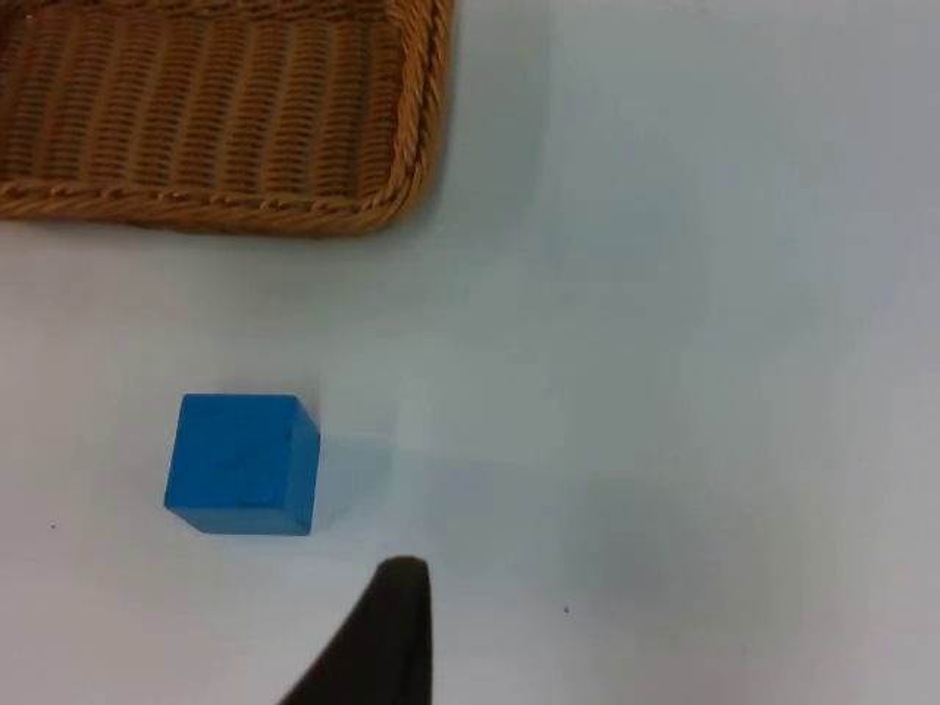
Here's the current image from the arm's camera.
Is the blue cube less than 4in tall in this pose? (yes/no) yes
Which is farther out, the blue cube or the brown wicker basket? the brown wicker basket
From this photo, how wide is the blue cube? 2.4in
